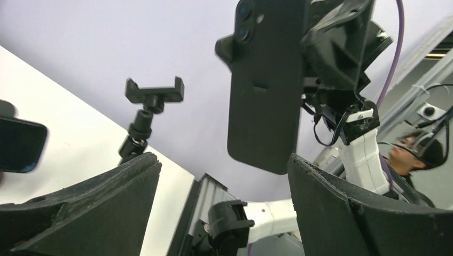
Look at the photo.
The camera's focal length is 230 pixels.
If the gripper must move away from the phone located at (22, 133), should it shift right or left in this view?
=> Right
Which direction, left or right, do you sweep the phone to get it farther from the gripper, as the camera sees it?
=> Left
